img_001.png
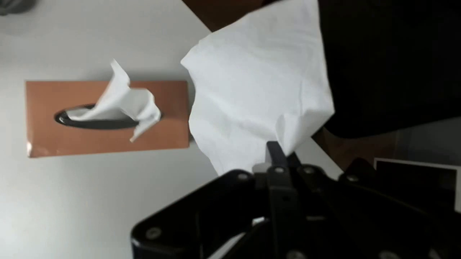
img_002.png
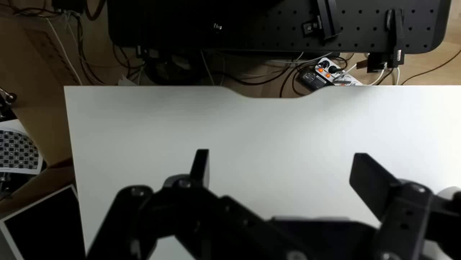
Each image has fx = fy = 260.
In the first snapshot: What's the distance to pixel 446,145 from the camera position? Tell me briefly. I'd say 1347 millimeters.
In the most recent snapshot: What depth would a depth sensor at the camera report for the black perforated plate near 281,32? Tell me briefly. 596 millimeters from the camera.
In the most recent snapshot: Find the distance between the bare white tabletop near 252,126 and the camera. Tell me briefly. Estimated at 681 millimeters.
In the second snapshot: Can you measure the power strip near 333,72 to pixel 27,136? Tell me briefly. About 1417 millimeters, straight-line.
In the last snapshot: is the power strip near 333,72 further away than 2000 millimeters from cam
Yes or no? No.
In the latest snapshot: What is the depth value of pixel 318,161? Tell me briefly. Around 663 millimeters.
